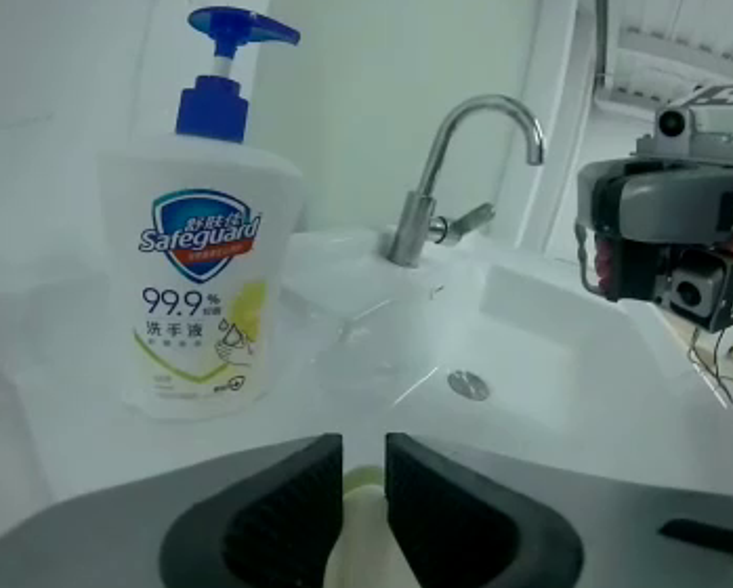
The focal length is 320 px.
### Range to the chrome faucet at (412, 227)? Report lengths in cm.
44.9cm from the camera.

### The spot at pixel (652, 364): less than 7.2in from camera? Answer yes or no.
No

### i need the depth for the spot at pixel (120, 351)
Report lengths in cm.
Close to 13.1cm.

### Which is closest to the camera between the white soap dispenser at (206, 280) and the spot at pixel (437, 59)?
I'd say the white soap dispenser at (206, 280).

